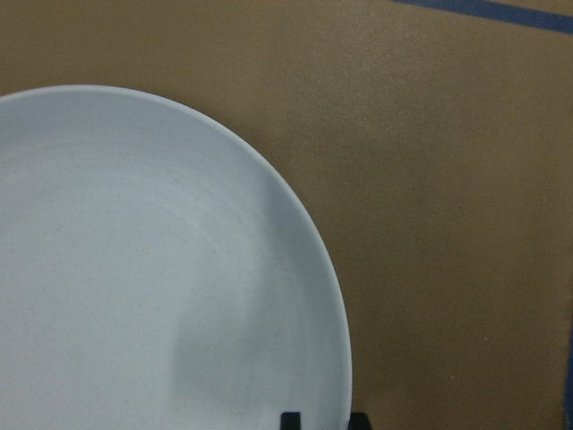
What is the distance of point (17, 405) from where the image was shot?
0.178m

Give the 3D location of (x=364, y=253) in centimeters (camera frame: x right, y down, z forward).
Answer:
(3.5, 1.8, 18.7)

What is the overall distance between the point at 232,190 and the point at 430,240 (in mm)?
91

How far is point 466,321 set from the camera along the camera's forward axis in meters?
0.179

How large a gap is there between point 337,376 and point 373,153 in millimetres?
100

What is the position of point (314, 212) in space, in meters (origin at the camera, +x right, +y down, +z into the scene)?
(0.013, 0.000, 0.191)

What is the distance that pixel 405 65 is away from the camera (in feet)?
0.669

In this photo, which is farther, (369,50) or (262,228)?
(369,50)

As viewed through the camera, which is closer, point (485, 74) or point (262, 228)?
point (262, 228)

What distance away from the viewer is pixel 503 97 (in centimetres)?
19.8

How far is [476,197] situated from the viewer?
18.9 cm

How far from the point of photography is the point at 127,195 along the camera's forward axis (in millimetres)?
185

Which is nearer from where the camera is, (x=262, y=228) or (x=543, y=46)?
(x=262, y=228)

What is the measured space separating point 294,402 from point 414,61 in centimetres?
16.8

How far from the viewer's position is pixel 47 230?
7.33 inches

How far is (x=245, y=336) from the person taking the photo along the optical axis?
179mm

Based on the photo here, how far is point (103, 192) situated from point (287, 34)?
0.389 ft

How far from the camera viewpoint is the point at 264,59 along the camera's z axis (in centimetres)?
20.8

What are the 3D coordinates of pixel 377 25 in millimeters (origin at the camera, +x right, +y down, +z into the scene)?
(45, -95, 209)

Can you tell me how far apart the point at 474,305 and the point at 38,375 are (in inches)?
7.58

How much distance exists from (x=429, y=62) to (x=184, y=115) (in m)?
0.122
